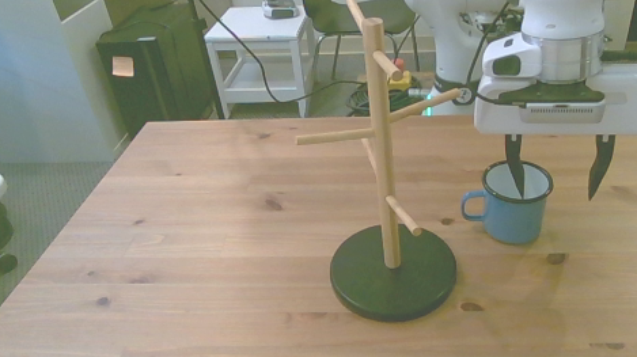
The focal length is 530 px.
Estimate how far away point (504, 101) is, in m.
0.622
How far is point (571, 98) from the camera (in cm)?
59.9
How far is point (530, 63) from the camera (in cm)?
56.8
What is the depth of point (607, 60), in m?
0.577
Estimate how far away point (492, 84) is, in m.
0.604
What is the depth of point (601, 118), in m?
0.599
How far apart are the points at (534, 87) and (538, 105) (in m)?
0.023
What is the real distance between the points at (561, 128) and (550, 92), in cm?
4.6
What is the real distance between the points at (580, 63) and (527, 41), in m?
0.060
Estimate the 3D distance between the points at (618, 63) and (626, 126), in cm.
7.3
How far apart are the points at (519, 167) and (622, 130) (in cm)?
12.8
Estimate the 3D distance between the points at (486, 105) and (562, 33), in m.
0.125
